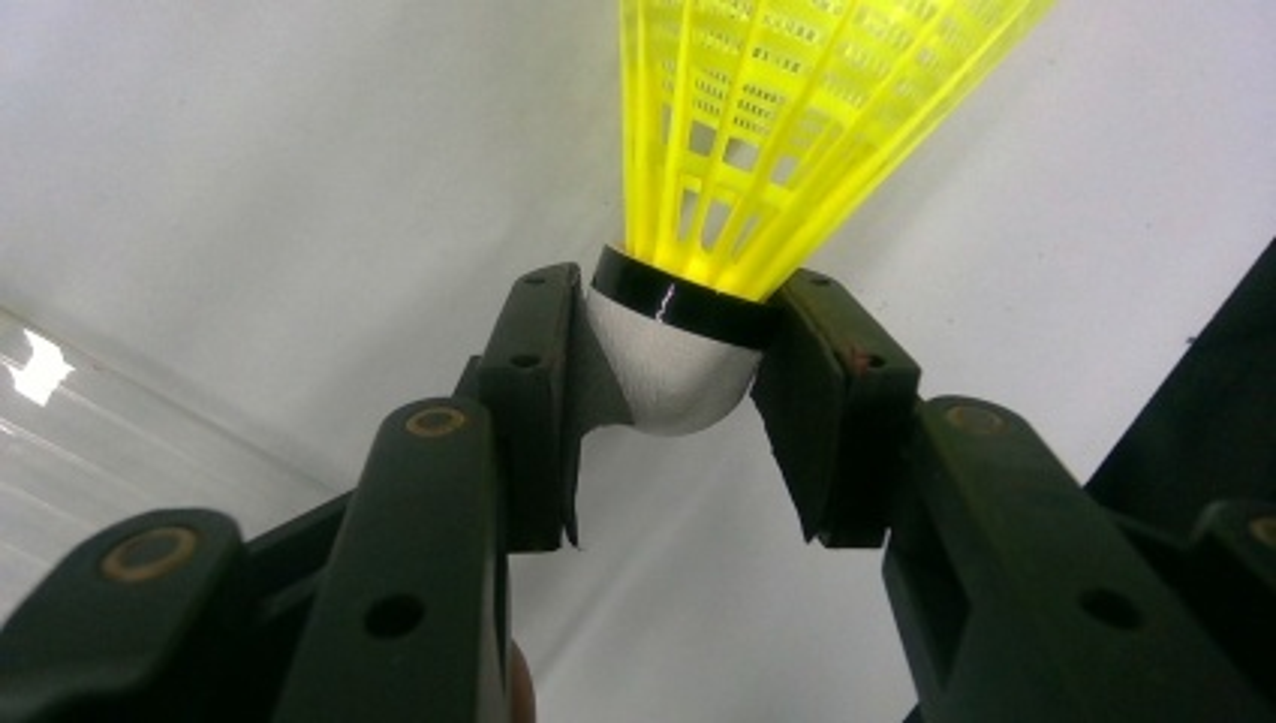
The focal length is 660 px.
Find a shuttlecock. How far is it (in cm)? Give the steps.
Pixel: (789, 91)
Opposite edges: (624, 40), (846, 215)
Span in pixels = √((846 − 624)² + (215 − 40)²) = 283 px
True span ≈ 3.8 cm
Depth = focal length × true span ÷ span in pixels = 660 × 3.8 ÷ 283 = 8.9 cm
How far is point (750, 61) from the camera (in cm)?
8.1
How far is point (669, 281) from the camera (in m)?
0.090
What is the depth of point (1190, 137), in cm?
14.3
